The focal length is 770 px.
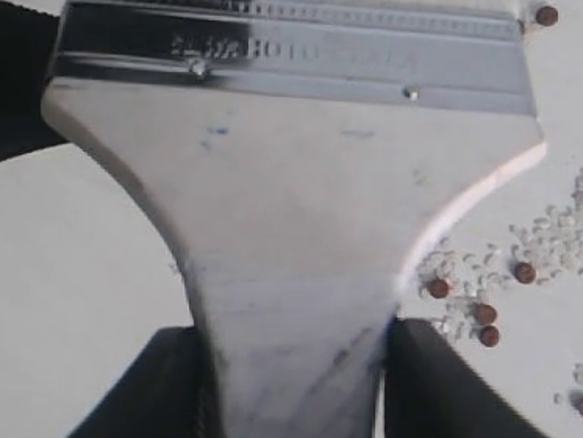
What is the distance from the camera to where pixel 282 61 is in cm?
11.9

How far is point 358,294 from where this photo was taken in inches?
4.26

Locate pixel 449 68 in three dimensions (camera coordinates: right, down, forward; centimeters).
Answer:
(2.5, -2.4, 12.2)

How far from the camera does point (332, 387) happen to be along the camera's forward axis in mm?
100

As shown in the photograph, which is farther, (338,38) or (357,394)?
(338,38)

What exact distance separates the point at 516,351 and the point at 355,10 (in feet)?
0.671

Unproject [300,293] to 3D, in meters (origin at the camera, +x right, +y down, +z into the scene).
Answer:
(0.001, 0.010, 0.107)

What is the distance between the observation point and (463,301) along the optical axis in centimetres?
29.7

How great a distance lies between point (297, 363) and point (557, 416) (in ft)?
0.737

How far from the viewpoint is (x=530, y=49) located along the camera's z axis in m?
0.282

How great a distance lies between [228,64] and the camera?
11.8 centimetres

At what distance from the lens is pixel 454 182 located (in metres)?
0.114

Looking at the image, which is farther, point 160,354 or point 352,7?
point 352,7

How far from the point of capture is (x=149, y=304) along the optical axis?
0.317m

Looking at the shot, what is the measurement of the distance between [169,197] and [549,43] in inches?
8.43

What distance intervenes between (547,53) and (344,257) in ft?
0.668

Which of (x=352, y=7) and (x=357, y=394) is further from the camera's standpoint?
(x=352, y=7)

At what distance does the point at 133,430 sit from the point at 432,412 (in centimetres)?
3.2

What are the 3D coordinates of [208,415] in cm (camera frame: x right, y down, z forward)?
(-1.0, 2.5, 9.9)

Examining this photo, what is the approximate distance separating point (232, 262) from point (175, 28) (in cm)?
4.0

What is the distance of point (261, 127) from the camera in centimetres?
11.4
